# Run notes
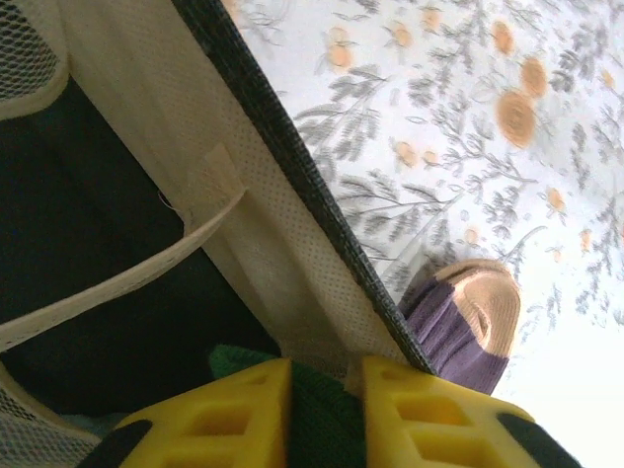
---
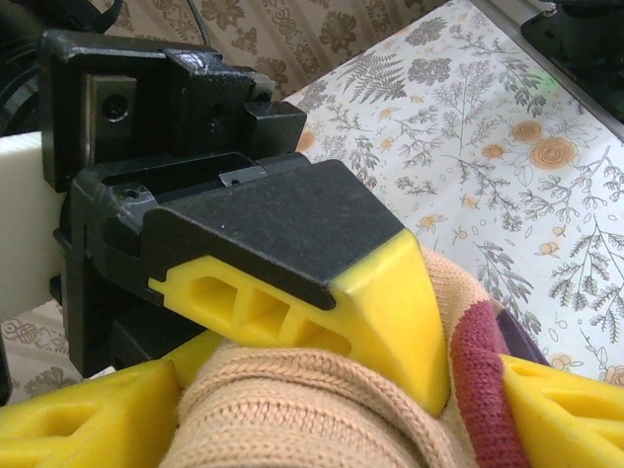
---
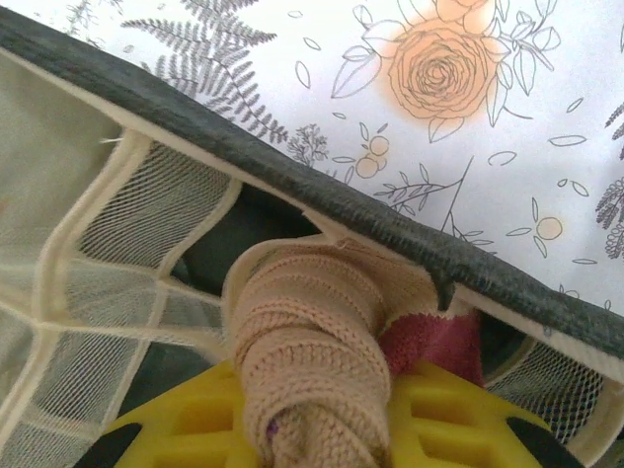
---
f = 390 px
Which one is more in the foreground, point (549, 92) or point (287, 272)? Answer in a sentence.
Looking at point (549, 92) and point (287, 272), what sits nearer the lens is point (287, 272).

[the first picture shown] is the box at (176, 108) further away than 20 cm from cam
no

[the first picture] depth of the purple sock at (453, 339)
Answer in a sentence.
Seen from the camera, the purple sock at (453, 339) lies at a depth of 20.3 cm.

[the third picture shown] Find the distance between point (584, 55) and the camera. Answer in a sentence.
The distance between the lens and point (584, 55) is 14.6 cm.

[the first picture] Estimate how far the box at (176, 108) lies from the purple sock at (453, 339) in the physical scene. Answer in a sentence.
As the crow flies, the purple sock at (453, 339) to the box at (176, 108) is 17.7 cm.

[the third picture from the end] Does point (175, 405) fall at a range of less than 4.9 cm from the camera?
no

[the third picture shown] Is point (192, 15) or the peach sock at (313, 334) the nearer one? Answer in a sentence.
Between point (192, 15) and the peach sock at (313, 334), the one closer to the camera is the peach sock at (313, 334).

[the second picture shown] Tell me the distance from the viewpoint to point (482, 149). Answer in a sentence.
Looking through the camera, point (482, 149) is about 42.3 cm away.

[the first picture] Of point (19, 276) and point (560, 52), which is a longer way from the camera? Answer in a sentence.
Of the pair point (19, 276) and point (560, 52), the one farther out is point (560, 52).

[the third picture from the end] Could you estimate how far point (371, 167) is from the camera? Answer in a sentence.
The estimated depth of point (371, 167) from the camera is 20.3 cm.

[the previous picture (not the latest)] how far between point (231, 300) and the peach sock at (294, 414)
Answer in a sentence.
Point (231, 300) and the peach sock at (294, 414) sit about 2.7 cm from each other.

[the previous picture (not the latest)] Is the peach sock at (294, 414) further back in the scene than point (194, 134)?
no

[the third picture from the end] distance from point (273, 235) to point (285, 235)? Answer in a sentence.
The straight-line distance between point (273, 235) and point (285, 235) is 0.6 cm.

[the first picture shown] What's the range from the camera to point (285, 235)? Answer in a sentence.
Point (285, 235) has a depth from the camera of 8.6 cm.

